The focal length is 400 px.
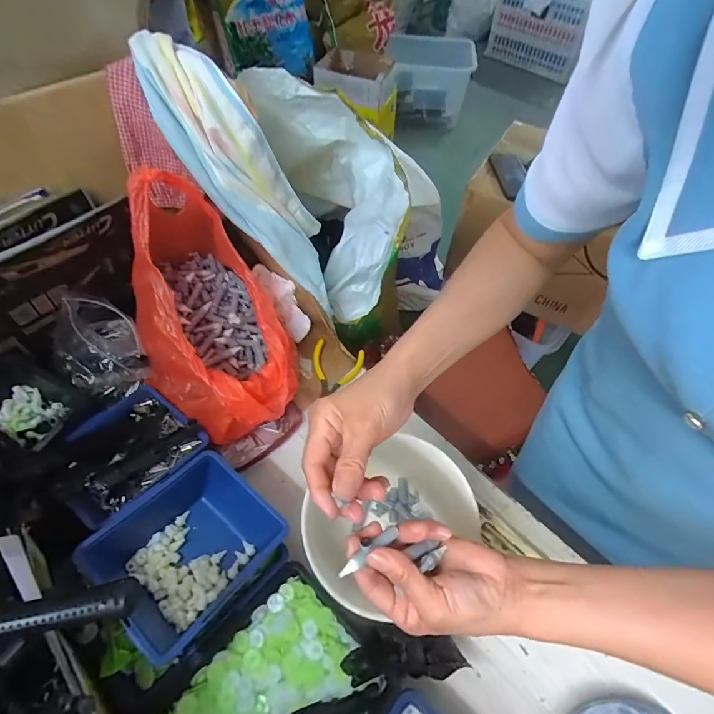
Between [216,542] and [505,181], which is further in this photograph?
[505,181]

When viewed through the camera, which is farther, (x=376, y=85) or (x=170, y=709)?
(x=376, y=85)

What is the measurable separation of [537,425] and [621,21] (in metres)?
0.475

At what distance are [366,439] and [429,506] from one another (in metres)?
0.211

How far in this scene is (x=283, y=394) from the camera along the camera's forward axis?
0.478m

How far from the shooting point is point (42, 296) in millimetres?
441

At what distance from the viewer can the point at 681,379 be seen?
0.223 m

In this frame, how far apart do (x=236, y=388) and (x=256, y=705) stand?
275mm

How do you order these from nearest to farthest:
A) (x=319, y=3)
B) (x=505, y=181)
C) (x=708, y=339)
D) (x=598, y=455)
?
1. (x=708, y=339)
2. (x=598, y=455)
3. (x=505, y=181)
4. (x=319, y=3)

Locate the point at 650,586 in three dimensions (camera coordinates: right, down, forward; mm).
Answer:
(187, 146, 256)

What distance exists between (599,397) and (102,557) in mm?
482

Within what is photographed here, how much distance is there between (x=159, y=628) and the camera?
1.129ft

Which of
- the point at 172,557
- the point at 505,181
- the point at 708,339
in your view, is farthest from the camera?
the point at 505,181

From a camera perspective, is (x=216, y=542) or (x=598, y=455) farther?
(x=598, y=455)

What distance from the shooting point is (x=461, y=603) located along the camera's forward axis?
256mm

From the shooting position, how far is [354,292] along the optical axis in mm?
637

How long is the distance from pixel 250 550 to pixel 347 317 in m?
0.372

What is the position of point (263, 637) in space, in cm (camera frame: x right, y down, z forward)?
(-8.4, 25.1, 35.9)

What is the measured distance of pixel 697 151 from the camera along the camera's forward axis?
0.597 ft

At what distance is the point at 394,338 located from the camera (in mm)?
858

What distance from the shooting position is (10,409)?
476 mm

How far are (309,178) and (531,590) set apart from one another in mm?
758

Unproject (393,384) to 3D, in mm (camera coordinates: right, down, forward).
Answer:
(27, 20, 302)
